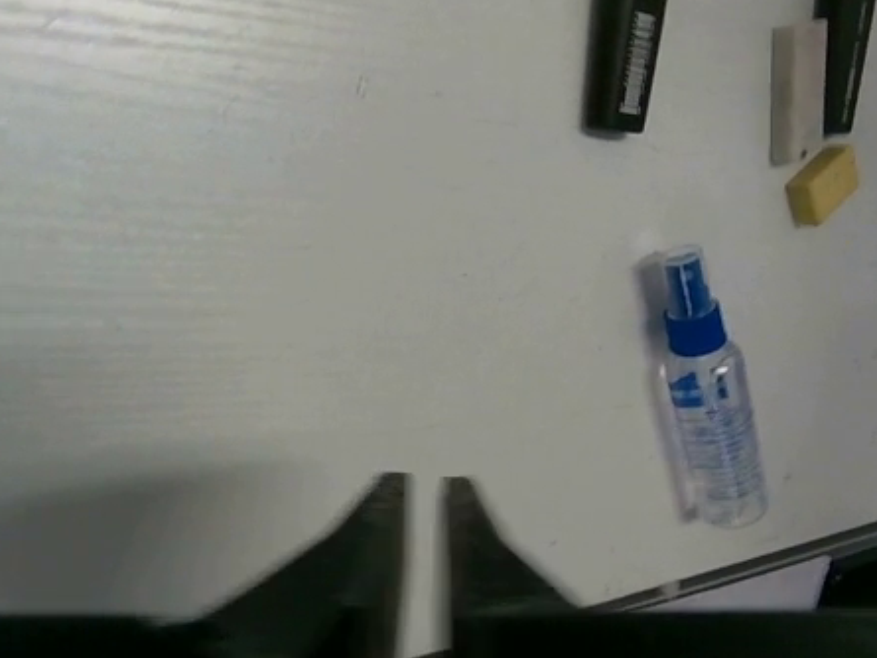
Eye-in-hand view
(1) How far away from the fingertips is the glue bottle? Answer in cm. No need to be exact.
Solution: 20 cm
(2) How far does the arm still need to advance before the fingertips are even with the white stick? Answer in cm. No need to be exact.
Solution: 22 cm
